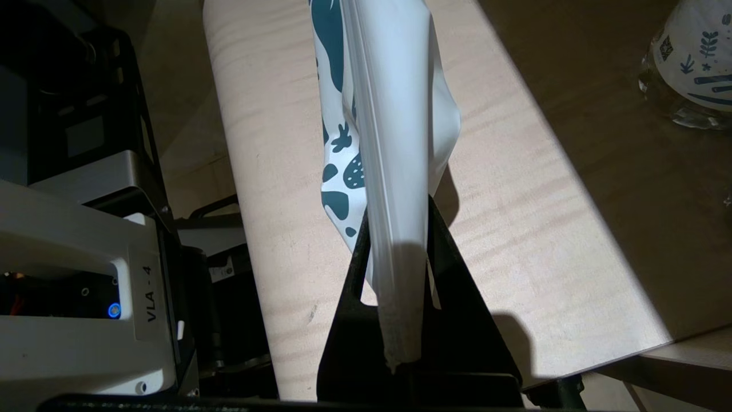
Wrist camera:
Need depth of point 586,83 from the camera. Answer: 228 millimetres
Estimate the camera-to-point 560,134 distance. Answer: 221 millimetres
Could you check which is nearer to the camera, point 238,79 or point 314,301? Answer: Point 314,301
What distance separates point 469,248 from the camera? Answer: 212 millimetres
